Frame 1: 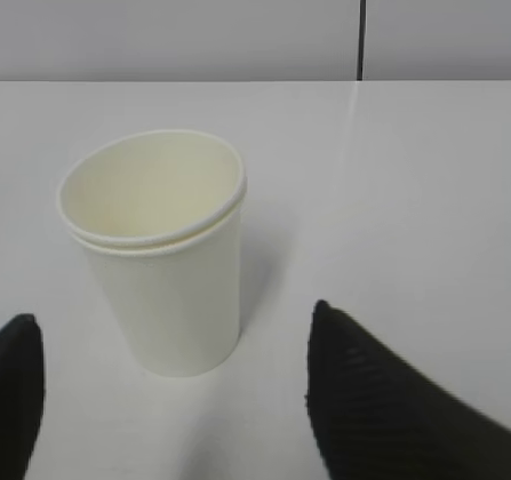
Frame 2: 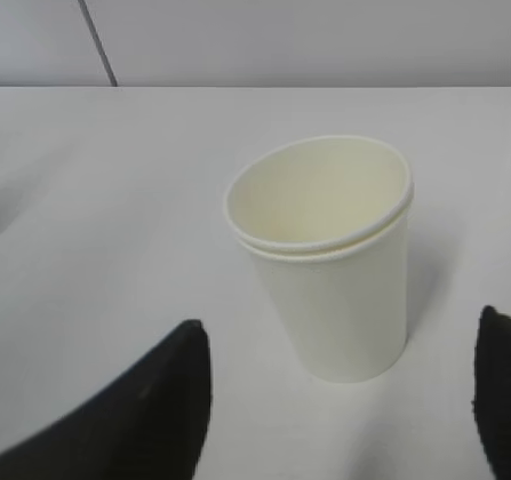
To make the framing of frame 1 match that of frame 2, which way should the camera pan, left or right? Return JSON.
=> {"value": "left"}
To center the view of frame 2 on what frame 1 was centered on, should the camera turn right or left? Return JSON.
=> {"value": "right"}
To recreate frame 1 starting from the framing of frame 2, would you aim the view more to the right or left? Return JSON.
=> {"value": "right"}
